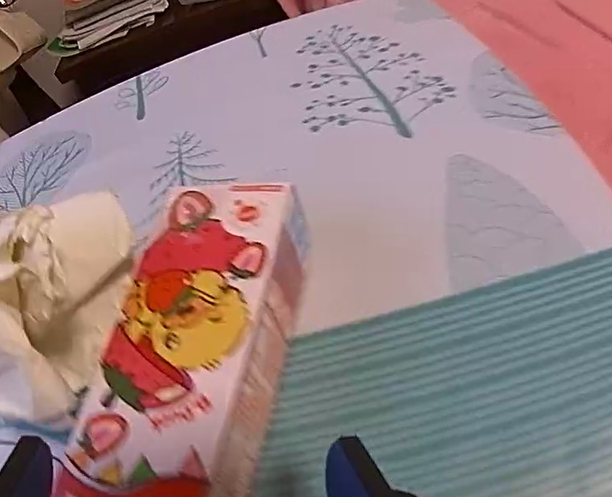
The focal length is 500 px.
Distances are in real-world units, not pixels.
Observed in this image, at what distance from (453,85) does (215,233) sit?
0.533ft

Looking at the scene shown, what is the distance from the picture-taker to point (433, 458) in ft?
0.47

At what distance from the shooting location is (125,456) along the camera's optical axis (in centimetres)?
12.3

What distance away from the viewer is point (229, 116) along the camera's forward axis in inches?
10.72

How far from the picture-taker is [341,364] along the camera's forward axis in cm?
17.0

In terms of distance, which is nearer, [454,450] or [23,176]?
[454,450]

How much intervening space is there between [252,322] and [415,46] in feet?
0.71

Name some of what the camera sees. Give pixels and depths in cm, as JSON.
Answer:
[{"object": "red cartoon drink carton", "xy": [187, 380], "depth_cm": 13.4}]

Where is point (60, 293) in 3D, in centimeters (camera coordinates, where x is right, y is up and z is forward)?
(-7.7, -1.3, 14.2)

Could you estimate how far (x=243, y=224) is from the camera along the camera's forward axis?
16.4cm

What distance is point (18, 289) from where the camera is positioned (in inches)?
5.26

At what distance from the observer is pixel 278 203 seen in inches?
6.61

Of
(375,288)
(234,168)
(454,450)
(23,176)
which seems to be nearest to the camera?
(454,450)

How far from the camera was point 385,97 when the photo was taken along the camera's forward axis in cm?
25.3

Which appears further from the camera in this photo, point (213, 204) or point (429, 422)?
point (213, 204)

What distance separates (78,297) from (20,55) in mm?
826

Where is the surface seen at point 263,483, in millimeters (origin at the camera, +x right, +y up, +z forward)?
(-11, -76, 149)

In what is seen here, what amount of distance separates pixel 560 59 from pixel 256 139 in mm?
381
